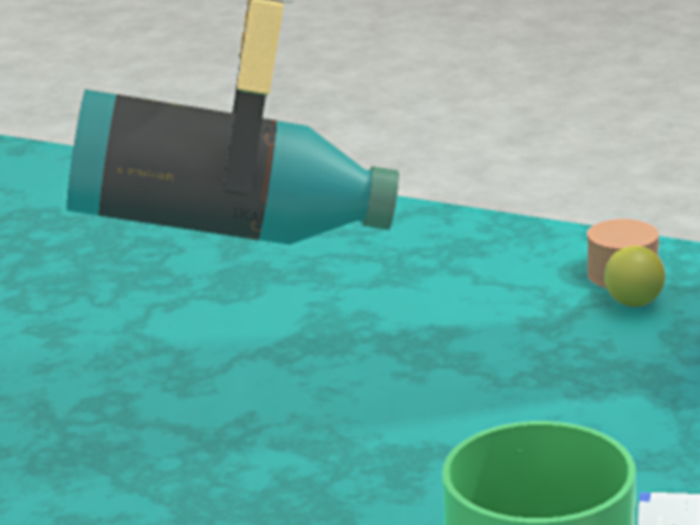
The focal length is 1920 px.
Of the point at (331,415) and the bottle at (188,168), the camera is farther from the point at (331,415).
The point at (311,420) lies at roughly 113.4 cm from the camera.
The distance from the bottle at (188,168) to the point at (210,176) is 1.1 cm.
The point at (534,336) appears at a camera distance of 121.4 cm.
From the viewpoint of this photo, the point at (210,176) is 90.3 cm away.
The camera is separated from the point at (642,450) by 108.0 cm.
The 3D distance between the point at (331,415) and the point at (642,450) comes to 18.7 cm.
